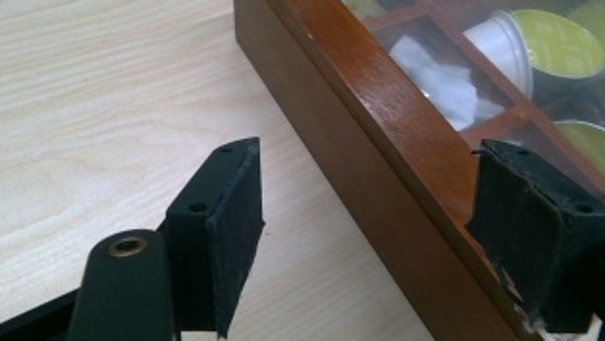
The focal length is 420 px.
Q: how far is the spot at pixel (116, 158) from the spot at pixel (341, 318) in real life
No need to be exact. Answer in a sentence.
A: The Euclidean distance from the spot at pixel (341, 318) to the spot at pixel (116, 158) measures 12 centimetres.
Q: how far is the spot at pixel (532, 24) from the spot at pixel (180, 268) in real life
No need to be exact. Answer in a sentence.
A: The Euclidean distance from the spot at pixel (180, 268) to the spot at pixel (532, 24) measures 19 centimetres.
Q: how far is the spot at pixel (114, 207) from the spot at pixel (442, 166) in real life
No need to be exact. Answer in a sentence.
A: The Euclidean distance from the spot at pixel (442, 166) to the spot at pixel (114, 207) measures 13 centimetres.
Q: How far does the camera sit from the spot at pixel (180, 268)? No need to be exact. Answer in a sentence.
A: The spot at pixel (180, 268) is at a depth of 7 centimetres.
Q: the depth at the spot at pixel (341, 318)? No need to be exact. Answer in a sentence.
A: The distance from the camera to the spot at pixel (341, 318) is 16 centimetres.
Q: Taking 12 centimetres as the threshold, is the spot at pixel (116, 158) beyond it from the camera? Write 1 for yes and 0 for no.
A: 1
